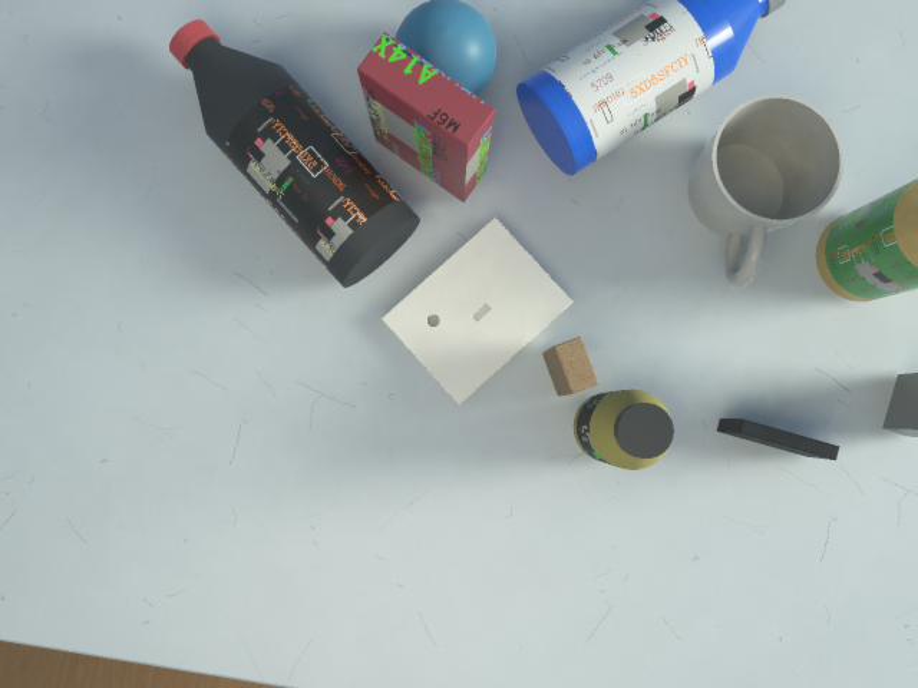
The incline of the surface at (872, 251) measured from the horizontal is 90°.
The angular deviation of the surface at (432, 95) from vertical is 90°.
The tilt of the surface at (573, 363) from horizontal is 0°.
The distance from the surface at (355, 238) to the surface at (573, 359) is 14.8cm.
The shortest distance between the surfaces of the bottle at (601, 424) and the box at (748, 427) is 4.9cm.
